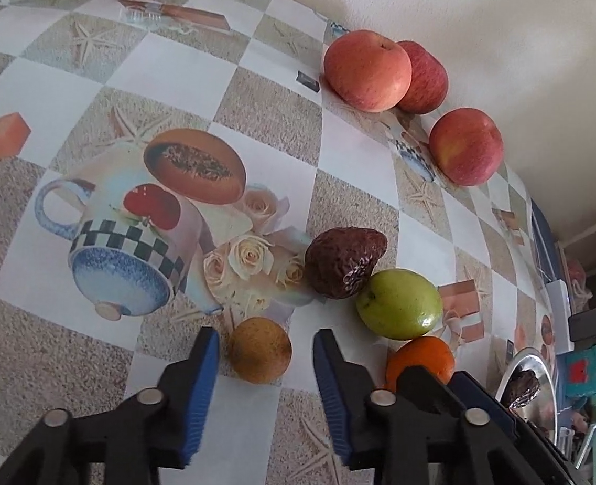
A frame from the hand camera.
The distance between the camera and the green fruit seen at <399, 304> comes out to 150 mm.
Seen from the camera, the dark wrinkled date seen at <344, 262> lies at a depth of 143 mm.
Seen from the camera, of the small brown round fruit seen at <260, 350> and the orange seen at <421, 359> the further one is the orange.
The distance between the camera and point <201, 124> comes out to 161 mm.
Measured from the camera, point <175, 428> is 66 mm away.
Of the two, point <476, 220> and point <141, 88>, the one nearest the camera is point <141, 88>.
